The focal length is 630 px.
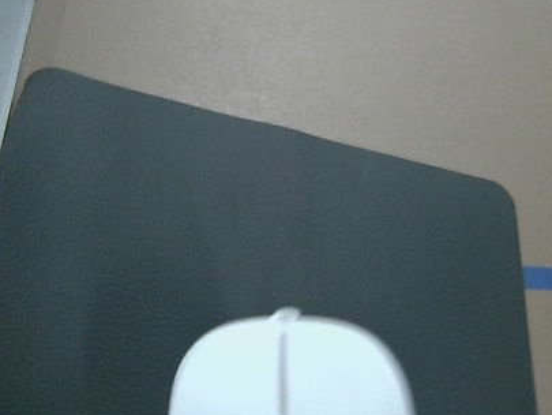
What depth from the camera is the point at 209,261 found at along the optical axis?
0.224 meters

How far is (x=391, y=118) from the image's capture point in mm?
281

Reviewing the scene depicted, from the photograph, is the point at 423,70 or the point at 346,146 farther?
the point at 423,70

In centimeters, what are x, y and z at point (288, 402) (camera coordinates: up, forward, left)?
(-4.9, 16.2, -0.3)

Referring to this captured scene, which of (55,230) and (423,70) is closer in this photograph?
(55,230)

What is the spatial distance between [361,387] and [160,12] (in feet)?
0.580

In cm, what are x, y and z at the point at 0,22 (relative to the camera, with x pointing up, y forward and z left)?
(7.0, 23.5, 10.5)

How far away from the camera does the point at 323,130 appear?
0.266 meters

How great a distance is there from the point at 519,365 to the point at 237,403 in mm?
132

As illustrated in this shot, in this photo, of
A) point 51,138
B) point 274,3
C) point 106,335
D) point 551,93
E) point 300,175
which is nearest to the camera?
point 106,335

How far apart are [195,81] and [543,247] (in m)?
0.162

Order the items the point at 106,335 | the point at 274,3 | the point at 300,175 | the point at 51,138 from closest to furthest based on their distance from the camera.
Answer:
the point at 106,335
the point at 51,138
the point at 300,175
the point at 274,3

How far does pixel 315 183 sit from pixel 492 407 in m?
0.104

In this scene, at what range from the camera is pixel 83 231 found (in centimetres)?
21.4

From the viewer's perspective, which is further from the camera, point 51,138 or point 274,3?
point 274,3

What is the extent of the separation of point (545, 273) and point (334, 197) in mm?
95

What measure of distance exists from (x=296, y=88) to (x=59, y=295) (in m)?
0.131

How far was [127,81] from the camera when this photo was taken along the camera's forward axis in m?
0.246

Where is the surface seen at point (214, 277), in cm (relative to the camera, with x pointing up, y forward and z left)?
(-2.5, 22.2, 2.2)

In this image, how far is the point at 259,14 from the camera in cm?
28.3

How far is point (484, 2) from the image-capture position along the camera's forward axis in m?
0.336

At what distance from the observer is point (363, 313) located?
23.4cm

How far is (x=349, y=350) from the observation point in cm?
17.7
